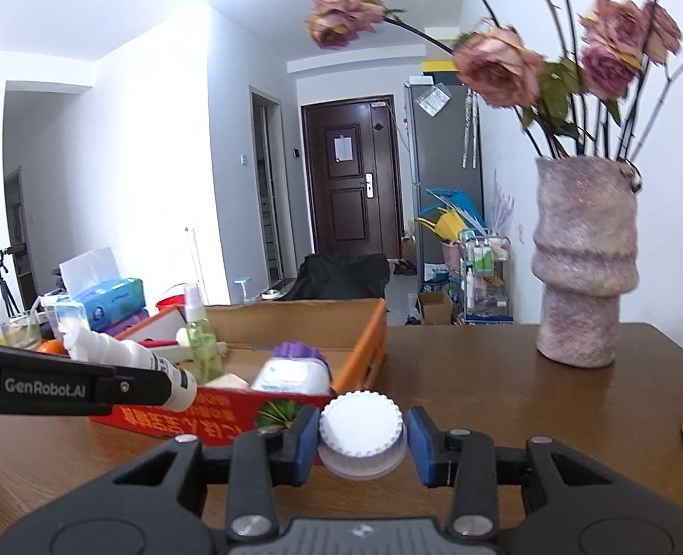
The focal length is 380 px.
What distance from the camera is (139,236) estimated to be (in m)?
2.925

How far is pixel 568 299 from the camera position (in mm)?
369

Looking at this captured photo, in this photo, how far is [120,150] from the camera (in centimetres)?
277.5

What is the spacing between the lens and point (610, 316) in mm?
351

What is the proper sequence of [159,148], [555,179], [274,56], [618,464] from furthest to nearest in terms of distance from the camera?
[274,56]
[159,148]
[555,179]
[618,464]

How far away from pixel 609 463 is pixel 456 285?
2.103 m

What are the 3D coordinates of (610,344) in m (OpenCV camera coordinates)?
(0.315, 0.069, 0.356)

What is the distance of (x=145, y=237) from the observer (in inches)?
114.62

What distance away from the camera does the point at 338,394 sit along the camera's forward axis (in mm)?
256

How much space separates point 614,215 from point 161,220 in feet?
10.197

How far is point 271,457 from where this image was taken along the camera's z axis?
0.090 metres

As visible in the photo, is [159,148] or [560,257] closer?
[560,257]

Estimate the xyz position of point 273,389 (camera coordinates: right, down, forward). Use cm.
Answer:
(-5.9, 9.4, 30.8)

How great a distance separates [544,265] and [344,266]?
1415 mm

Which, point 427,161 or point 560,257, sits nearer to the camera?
point 560,257

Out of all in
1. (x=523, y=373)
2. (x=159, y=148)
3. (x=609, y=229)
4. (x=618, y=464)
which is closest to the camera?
(x=618, y=464)

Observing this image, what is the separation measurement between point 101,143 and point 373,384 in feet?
11.785

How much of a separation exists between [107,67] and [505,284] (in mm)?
3786

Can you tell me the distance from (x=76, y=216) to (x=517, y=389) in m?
3.994

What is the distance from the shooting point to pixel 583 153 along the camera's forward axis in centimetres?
32.7

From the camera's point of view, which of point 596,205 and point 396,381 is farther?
point 396,381

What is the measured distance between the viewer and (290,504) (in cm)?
23.5

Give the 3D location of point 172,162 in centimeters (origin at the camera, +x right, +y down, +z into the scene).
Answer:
(-134.8, -94.3, 270.5)
